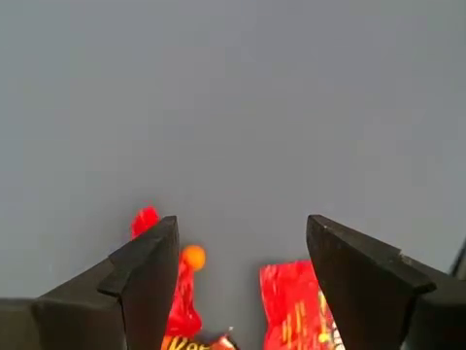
Measured from the fingertips, the red pack at <301, 325> is 0.12 metres away.
